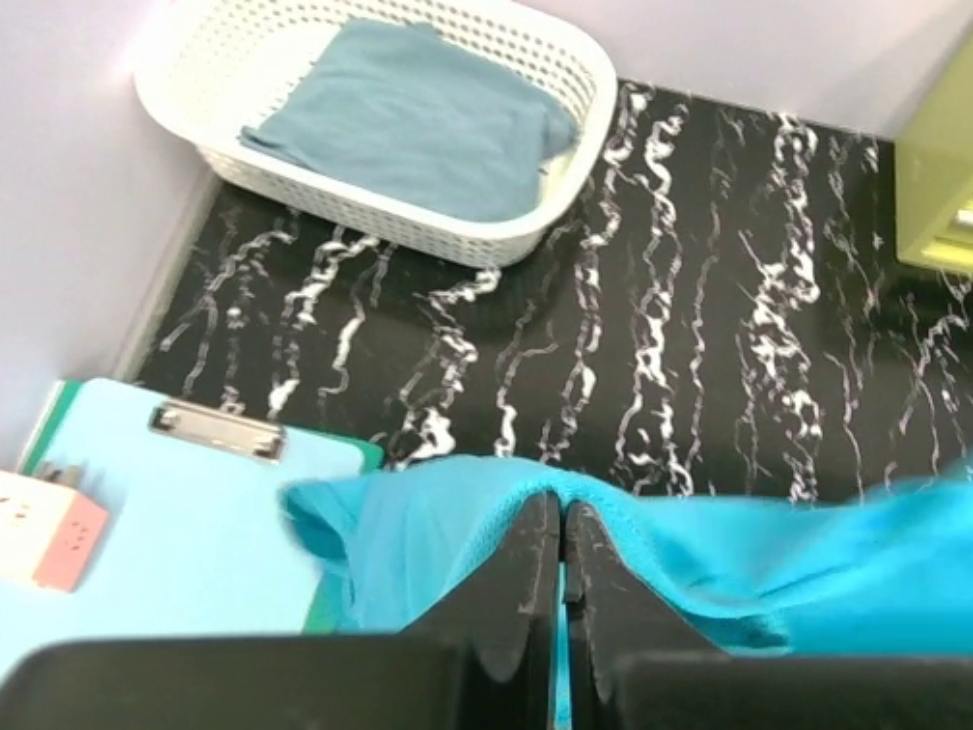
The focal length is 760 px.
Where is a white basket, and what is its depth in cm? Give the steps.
Pixel: (257, 18)
Edges: (164, 21), (589, 169)
Span in pixels = √((589 - 164)² + (169 - 21)²) = 450 px
True span ≈ 36.0 cm
Distance from the camera = focal length × true span / span in pixels = 760 × 36.0 / 450 = 60.8 cm
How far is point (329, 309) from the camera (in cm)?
61.5
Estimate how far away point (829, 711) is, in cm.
3.3
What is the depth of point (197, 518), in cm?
53.5
